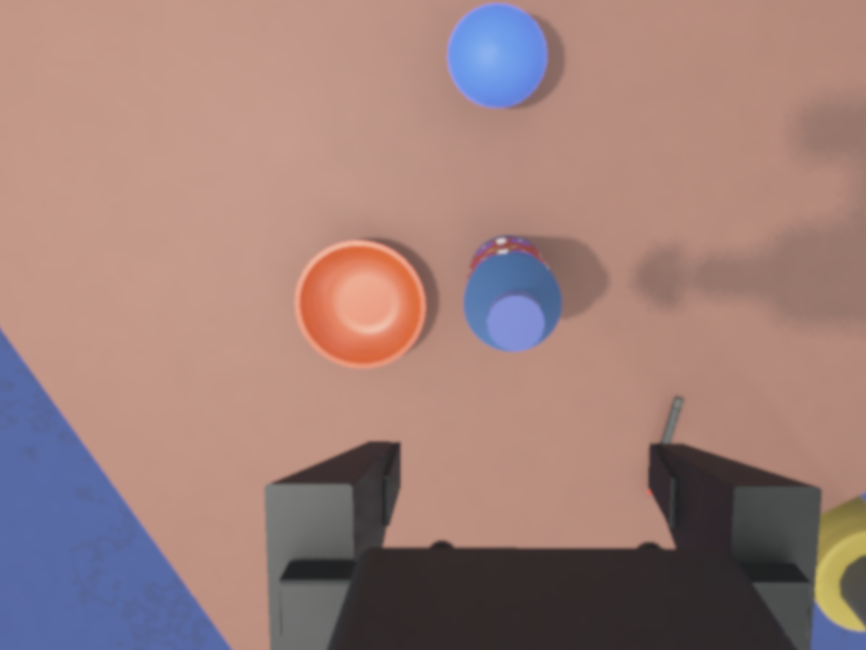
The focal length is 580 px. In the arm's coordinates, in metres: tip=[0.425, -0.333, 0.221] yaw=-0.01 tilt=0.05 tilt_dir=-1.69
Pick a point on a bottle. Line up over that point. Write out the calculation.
Bottle: pixel (509, 295)
Spot straight below the gripper: (506, 307)
Offset right in the picture ≈ 0.002 m
Offset up in the picture ≈ 0.006 m
Picture right, in the arm's axes = (cos(yaw), sin(yaw)) = (cos(-0.01), sin(-0.01)) = (1.000, -0.010)
Picture up, in the arm's axes = (-sin(yaw), cos(yaw)) = (0.010, 1.000)
Move = offset right · picture right + offset up · picture up = 0.002 · (1.000, -0.010) + 0.006 · (0.010, 1.000) = (0.002, 0.006) m
Target = tip + move = (0.425, -0.333) + (0.002, 0.006) = (0.427, -0.327) m
Distance to move = √(0.002² + 0.006²) = 0.006 m
Lined up before the move (within 0.02 m)? 0.006 < 0.02, so yes
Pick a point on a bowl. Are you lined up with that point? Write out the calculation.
Bowl: pixel (360, 304)
Spot straight below the gripper: (506, 307)
Offset right in the picture ≈ -0.107 m
Offset up in the picture ≈ -0.032 m
Picture right, in the arm's axes = (cos(yaw), sin(yaw)) = (cos(-0.01), sin(-0.01)) = (1.000, -0.010)
Picture up, in the arm's axes = (-sin(yaw), cos(yaw)) = (0.010, 1.000)
Move = offset right · picture right + offset up · picture up = -0.107 · (1.000, -0.010) + (-0.032) · (0.010, 1.000) = (-0.107, -0.031) m
Target = tip + move = (0.425, -0.333) + (-0.107, -0.031) = (0.318, -0.364) m
Distance to move = √((-0.107)² + (-0.031)²) = 0.111 m
Lined up (within 0.02 m)? 0.111 ≥ 0.02, so no
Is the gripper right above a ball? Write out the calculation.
Ball: pixel (497, 55)
Spot straight below the gripper: (506, 307)
Offset right in the picture ≈ -0.004 m
Offset up in the picture ≈ 0.140 m
Picture right, in the arm's axes = (cos(yaw), sin(yaw)) = (cos(-0.01), sin(-0.01)) = (1.000, -0.010)
Picture up, in the arm's axes = (-sin(yaw), cos(yaw)) = (0.010, 1.000)
Move = offset right · picture right + offset up · picture up = -0.004 · (1.000, -0.010) + 0.140 · (0.010, 1.000) = (-0.003, 0.140) m
Target = tip + move = (0.425, -0.333) + (-0.003, 0.140) = (0.422, -0.193) m
Distance to move = √((-0.003)² + 0.140²) = 0.140 m
Lined up (within 0.02 m)? 0.140 ≥ 0.02, so no
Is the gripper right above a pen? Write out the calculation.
Pen: pixel (671, 423)
Spot straight below the gripper: (506, 307)
Offset right in the picture ≈ 0.134 m
Offset up in the picture ≈ -0.126 m
Picture right, in the arm's axes = (cos(yaw), sin(yaw)) = (cos(-0.01), sin(-0.01)) = (1.000, -0.010)
Picture up, in the arm's axes = (-sin(yaw), cos(yaw)) = (0.010, 1.000)
Move = offset right · picture right + offset up · picture up = 0.134 · (1.000, -0.010) + (-0.126) · (0.010, 1.000) = (0.133, -0.127) m
Target = tip + move = (0.425, -0.333) + (0.133, -0.127) = (0.558, -0.460) m
Distance to move = √(0.133² + (-0.127)²) = 0.184 m
Lined up (within 0.02 m)? 0.184 ≥ 0.02, so no
